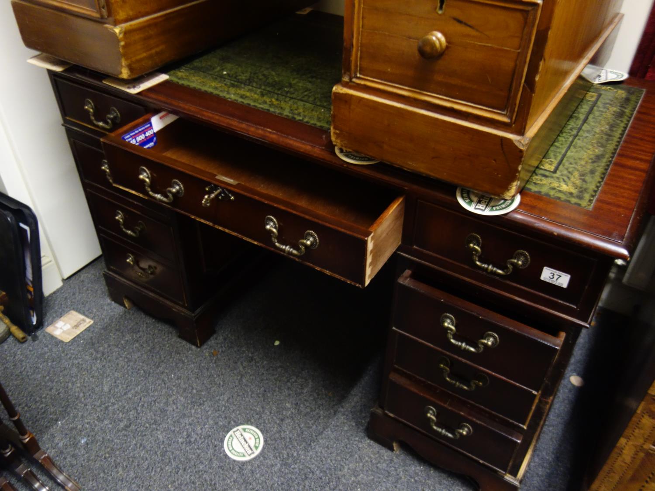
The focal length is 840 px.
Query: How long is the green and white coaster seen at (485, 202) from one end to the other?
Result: Roughly 10cm.
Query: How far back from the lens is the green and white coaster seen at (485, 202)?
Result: Roughly 131cm.
